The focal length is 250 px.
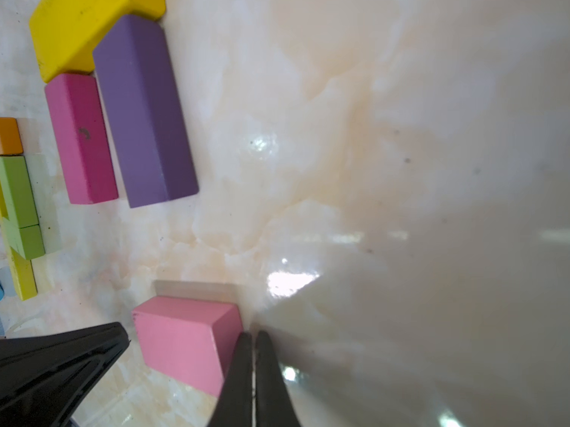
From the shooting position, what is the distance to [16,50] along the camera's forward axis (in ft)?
0.560

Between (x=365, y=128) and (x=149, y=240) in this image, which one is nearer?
(x=365, y=128)

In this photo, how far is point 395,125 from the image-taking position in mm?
63

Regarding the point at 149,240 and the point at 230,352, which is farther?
the point at 149,240

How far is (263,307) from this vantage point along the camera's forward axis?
3.82 inches

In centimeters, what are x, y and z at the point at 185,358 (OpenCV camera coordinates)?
(-3.9, 5.3, 9.7)

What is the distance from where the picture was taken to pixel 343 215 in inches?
2.93

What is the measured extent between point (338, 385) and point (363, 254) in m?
0.045

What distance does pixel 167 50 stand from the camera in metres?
0.090

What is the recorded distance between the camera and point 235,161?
8.9cm

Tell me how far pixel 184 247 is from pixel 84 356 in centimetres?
7.7

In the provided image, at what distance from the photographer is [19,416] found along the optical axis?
114 millimetres

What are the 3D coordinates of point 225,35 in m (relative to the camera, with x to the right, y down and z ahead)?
(-0.020, -0.054, 0.080)

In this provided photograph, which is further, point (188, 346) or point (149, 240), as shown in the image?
point (149, 240)

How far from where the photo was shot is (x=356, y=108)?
0.067 meters

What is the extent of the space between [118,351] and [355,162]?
15.3 centimetres

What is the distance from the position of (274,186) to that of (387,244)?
0.121 feet

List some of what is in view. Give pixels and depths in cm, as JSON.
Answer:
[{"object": "yellow block", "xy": [77, 28], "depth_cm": 9.5}, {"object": "purple bar", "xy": [143, 110], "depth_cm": 8.4}, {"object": "pink block", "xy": [186, 342], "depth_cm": 9.5}, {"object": "magenta bar", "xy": [81, 138], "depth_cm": 11.6}]
